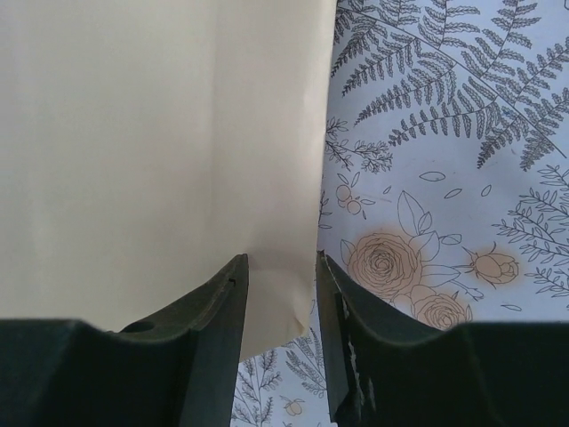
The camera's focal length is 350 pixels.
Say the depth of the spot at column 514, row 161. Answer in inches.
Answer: ~6.5 inches.
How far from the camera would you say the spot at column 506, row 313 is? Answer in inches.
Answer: ~7.0 inches.
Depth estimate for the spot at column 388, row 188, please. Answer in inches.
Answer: ~7.6 inches.
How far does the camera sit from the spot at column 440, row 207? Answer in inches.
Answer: ~7.2 inches.
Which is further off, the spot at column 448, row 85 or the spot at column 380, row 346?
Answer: The spot at column 448, row 85.
